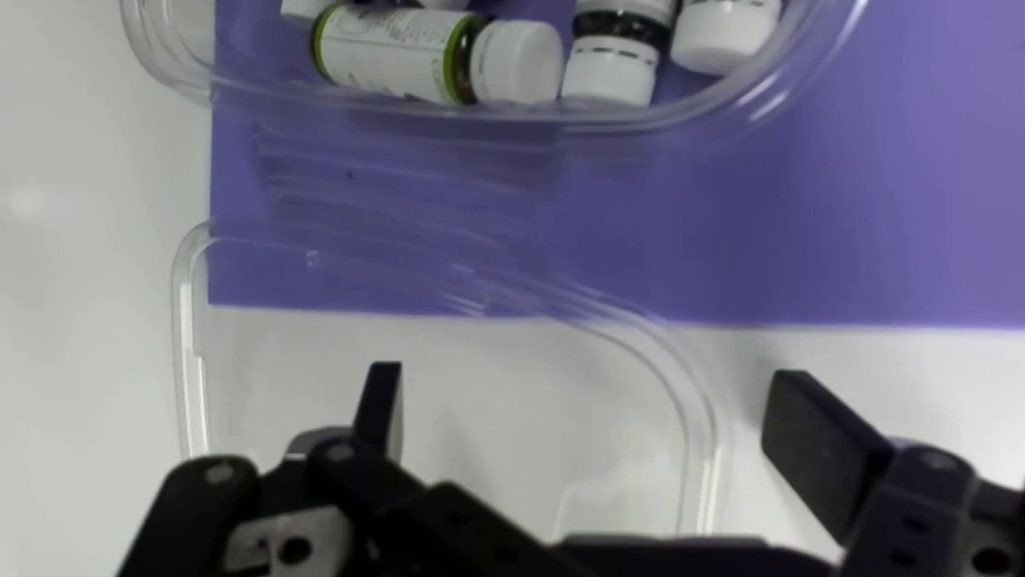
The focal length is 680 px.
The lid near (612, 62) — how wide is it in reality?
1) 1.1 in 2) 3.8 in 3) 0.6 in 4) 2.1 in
3

